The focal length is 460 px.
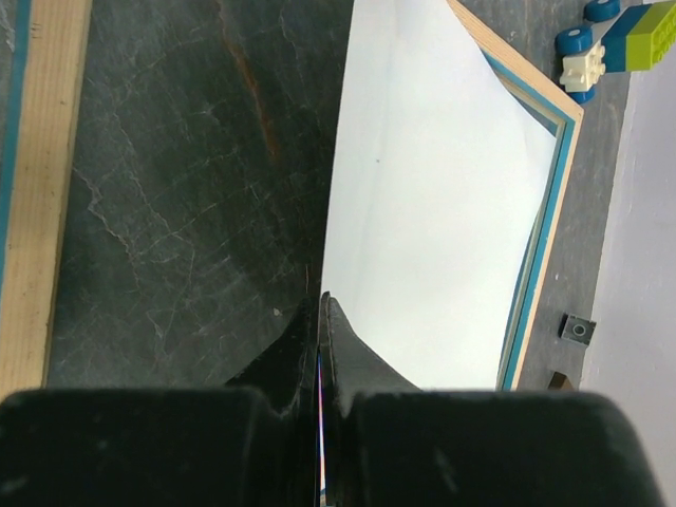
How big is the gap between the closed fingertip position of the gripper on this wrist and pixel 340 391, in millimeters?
76

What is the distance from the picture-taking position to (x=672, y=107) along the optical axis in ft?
1.83

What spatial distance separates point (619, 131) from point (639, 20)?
202 mm

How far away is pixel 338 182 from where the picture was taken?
234 millimetres

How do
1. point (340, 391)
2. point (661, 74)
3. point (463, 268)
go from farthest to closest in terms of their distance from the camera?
point (661, 74)
point (463, 268)
point (340, 391)

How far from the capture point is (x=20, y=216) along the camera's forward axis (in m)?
0.14

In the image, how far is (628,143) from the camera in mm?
596

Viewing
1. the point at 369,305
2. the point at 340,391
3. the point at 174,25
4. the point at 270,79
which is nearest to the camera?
the point at 340,391

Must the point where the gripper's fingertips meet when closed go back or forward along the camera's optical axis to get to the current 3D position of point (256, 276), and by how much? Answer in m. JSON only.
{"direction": "forward", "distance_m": 0.081}

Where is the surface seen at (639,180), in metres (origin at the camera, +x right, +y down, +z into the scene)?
(0.391, -0.095, 0.600)

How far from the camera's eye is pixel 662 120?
56.9cm

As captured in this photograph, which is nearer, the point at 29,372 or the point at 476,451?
the point at 476,451

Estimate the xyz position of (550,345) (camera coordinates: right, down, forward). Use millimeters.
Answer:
(259, 113, 562)

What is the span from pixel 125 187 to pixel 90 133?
23mm

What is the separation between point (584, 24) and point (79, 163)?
0.46m

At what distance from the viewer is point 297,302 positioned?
254mm

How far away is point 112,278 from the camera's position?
0.18 meters

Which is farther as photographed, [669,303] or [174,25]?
[669,303]

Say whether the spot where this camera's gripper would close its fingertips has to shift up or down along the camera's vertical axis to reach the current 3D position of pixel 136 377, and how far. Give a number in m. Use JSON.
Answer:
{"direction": "down", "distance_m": 0.037}

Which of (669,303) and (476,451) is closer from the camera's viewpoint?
(476,451)

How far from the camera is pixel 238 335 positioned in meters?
0.23

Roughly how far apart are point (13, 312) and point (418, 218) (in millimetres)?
225

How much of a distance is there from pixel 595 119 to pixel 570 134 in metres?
0.11

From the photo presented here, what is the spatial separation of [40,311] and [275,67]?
14.2cm

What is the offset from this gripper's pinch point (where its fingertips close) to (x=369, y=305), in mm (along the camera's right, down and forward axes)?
(25, 15, 130)

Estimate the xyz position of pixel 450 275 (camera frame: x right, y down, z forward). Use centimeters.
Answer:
(8.4, 1.6, 34.4)

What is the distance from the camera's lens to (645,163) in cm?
59.1
